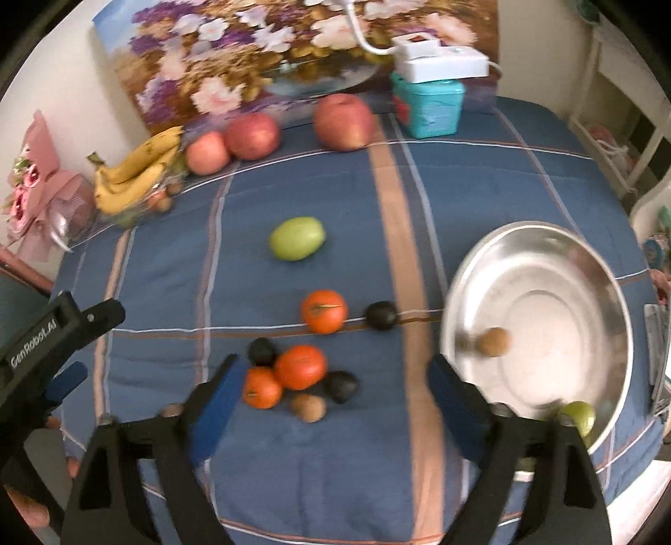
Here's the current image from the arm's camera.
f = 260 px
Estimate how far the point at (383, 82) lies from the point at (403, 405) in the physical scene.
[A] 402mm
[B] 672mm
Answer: A
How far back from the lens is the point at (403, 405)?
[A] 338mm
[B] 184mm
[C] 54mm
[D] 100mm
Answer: B
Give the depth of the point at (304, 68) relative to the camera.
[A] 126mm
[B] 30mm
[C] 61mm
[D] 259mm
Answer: D
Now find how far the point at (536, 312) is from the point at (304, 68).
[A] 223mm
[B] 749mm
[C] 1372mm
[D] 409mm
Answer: D
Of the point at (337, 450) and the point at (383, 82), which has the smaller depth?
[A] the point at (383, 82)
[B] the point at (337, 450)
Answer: B
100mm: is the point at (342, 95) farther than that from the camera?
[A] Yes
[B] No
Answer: A
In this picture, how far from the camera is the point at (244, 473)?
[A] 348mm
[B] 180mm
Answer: B
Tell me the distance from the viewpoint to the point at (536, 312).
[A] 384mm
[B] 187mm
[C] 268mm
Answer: B
